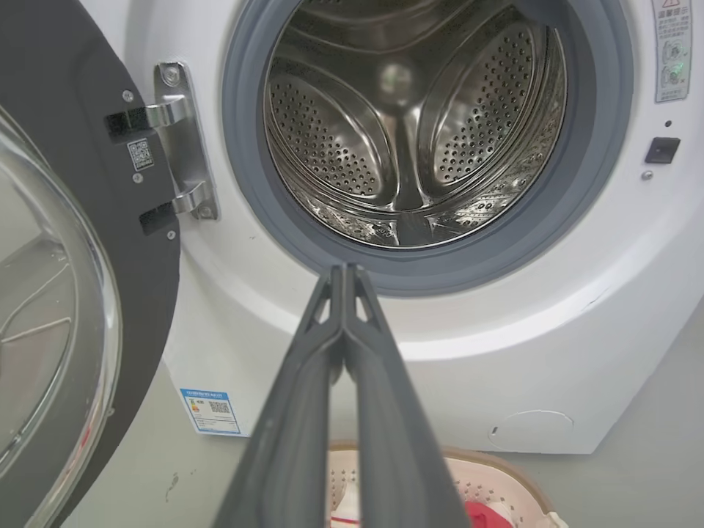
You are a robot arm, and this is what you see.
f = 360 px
Taking depth into account, the spot at pixel (187, 323) and the drum at pixel (397, 147) are 491 millimetres apart.
The distance from the camera to the spot at pixel (529, 268) is 381 millimetres.
Looking at the spot at pixel (691, 485) and the spot at pixel (571, 370), the camera sits closer to the spot at pixel (571, 370).
The drum at pixel (397, 147) has a depth from the camera of 699 millimetres.
